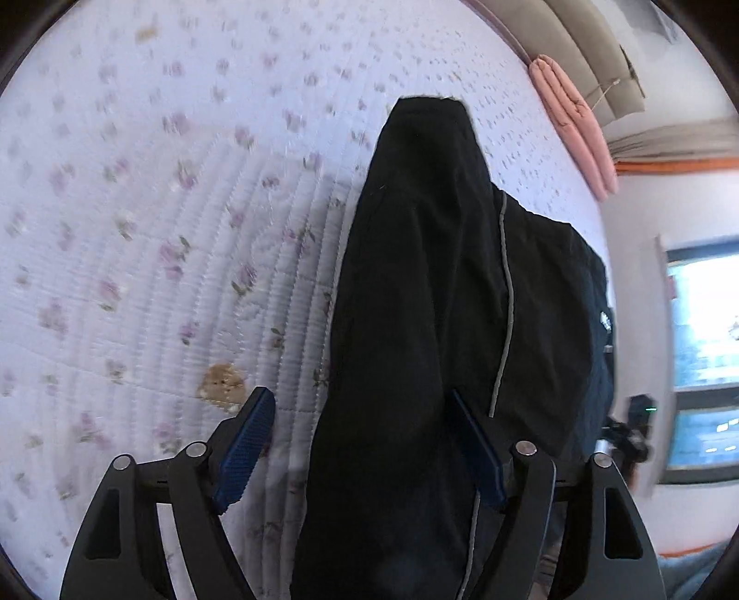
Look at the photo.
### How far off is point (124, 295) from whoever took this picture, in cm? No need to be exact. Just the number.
10

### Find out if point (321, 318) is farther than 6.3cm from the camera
yes

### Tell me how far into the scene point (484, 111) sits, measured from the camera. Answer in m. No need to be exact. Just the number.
0.33

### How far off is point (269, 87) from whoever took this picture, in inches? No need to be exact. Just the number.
6

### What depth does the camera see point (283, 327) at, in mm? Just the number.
143

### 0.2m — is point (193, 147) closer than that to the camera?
yes

